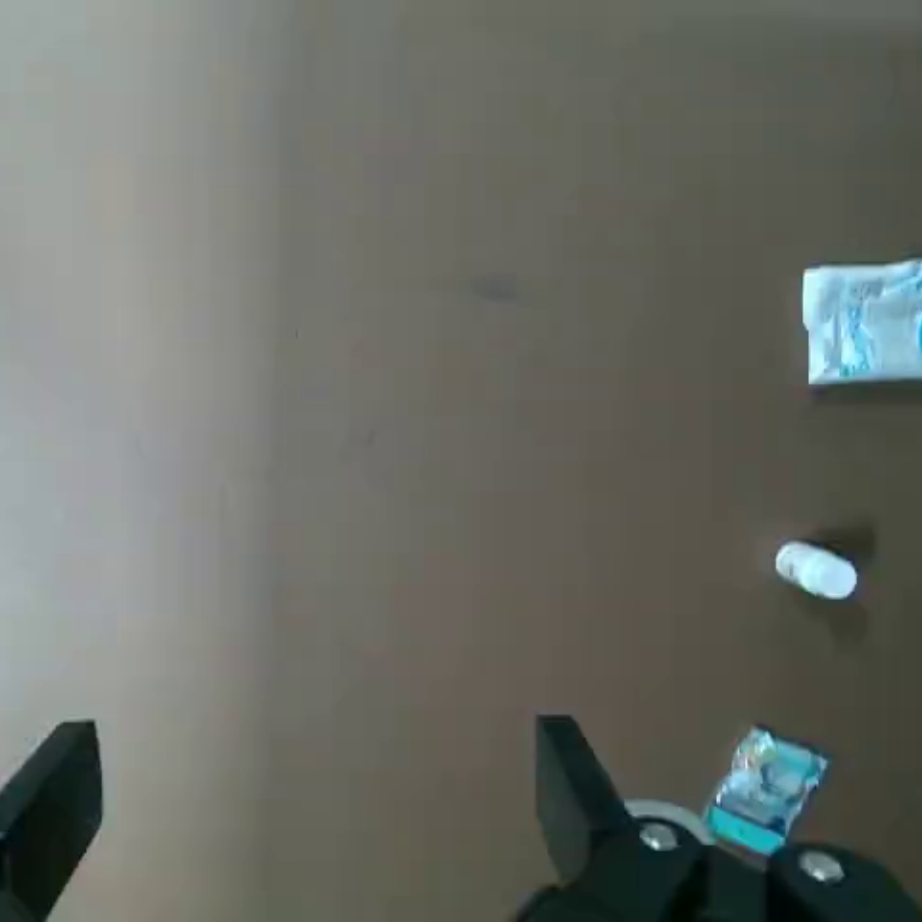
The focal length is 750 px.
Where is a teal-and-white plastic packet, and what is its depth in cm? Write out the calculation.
Location: (767, 788)
Edges: (724, 774), (802, 812)
Size in the image = √((802 − 724)² + (812 − 774)²) = 87 px
Real size ≈ 7.6 cm
Depth = focal length × real size ÷ size in the image = 750 × 7.6 ÷ 87 = 65.5 cm
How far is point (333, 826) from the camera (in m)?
0.639
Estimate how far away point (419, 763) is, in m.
0.632
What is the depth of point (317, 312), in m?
0.591
